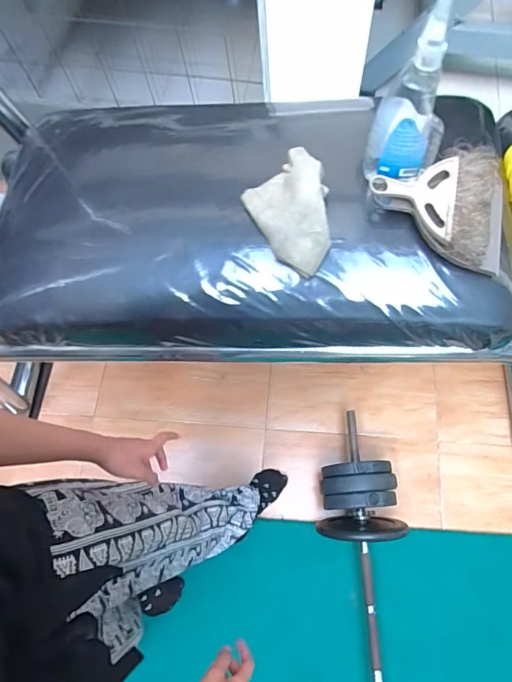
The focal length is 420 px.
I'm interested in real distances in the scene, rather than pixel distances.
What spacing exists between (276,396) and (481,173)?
81.3 cm

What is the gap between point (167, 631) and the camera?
1017 mm

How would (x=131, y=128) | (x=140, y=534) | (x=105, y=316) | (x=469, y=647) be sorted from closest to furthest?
(x=140, y=534)
(x=105, y=316)
(x=131, y=128)
(x=469, y=647)

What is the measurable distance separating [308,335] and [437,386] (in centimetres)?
74.4

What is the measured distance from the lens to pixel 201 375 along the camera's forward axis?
4.142 ft

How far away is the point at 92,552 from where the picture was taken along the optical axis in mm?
508

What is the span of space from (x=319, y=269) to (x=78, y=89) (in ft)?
4.967

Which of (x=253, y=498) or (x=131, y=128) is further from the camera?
(x=253, y=498)

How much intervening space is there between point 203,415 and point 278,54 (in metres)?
1.066

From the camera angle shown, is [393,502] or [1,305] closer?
[1,305]

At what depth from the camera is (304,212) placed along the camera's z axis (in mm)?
583

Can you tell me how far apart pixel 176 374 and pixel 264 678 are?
2.662 feet

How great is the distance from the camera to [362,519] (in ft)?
3.212

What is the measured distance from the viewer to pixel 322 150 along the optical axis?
2.475 ft

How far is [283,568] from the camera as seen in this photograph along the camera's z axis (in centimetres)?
107.2

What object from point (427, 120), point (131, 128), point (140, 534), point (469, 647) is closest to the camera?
point (427, 120)

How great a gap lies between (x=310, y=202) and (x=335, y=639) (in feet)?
3.327

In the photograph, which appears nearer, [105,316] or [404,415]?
[105,316]

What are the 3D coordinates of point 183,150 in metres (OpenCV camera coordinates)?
(-0.129, -0.346, 0.798)

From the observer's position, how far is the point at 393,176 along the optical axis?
1.960ft

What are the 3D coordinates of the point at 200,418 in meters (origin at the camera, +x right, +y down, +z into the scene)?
(-0.155, 0.225, 1.225)

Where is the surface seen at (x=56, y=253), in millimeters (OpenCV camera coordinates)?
(-353, -154, 795)

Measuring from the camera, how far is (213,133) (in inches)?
29.64
